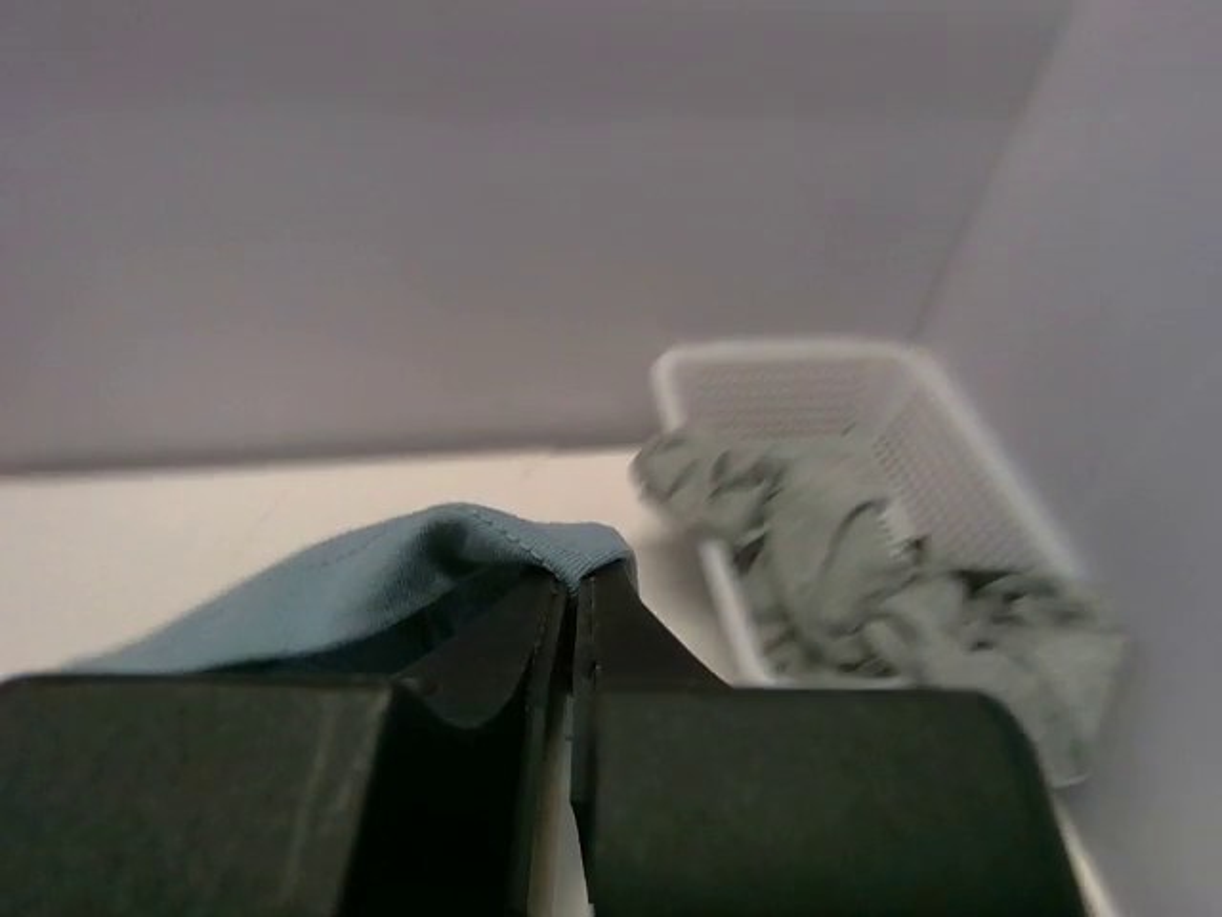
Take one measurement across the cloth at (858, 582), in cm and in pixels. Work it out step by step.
Real size ≈ 34.9 cm
Edges: (653, 441), (1093, 745)
Apparent size = sqrt((1093 - 653)^2 + (745 - 441)^2) = 535 px
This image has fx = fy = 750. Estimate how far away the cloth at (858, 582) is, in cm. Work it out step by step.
Distance from the camera = focal length * real size / apparent size = 750 * 34.9 / 535 = 48.9 cm
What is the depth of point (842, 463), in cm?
54.9
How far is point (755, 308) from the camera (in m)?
0.655
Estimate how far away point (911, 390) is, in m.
0.694
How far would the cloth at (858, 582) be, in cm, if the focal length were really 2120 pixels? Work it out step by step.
Distance from the camera = focal length * real size / apparent size = 2120 * 34.9 / 535 = 138.3 cm
